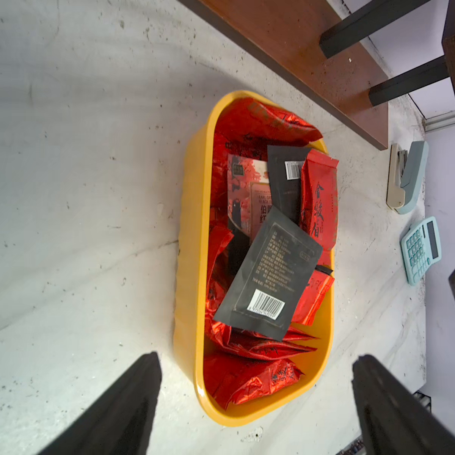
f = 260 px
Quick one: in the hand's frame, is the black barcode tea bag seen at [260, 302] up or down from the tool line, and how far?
Down 5.4 cm.
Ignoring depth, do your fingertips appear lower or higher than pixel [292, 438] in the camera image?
Higher.
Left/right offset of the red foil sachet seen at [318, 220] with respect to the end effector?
Right 5.5 cm.
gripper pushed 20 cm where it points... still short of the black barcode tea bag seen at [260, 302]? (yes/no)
No.
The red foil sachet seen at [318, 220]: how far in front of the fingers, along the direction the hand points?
15.7 cm.
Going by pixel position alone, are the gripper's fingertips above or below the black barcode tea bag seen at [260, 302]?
Below.
